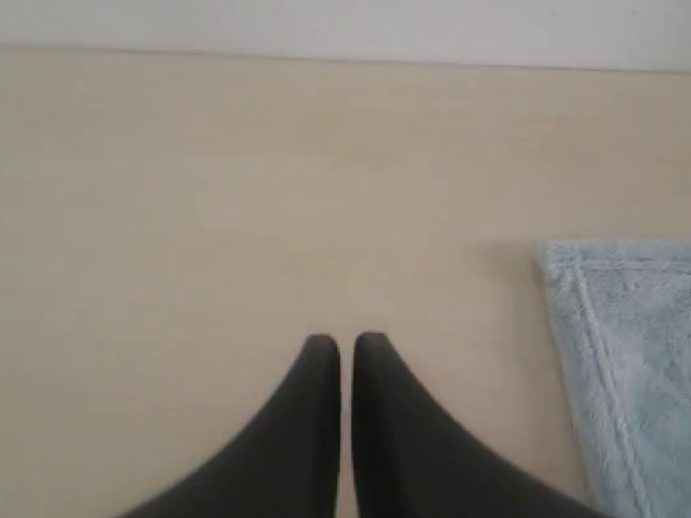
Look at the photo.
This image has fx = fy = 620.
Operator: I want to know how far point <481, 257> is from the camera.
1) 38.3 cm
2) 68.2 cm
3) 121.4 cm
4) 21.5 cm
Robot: 1
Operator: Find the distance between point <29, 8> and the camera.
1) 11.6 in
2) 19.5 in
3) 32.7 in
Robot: 2
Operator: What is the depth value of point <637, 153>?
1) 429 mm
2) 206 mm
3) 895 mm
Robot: 1
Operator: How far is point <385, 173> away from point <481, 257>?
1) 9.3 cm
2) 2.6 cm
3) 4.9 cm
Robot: 1
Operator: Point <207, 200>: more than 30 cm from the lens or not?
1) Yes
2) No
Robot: 1
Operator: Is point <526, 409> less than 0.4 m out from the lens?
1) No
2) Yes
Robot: 2
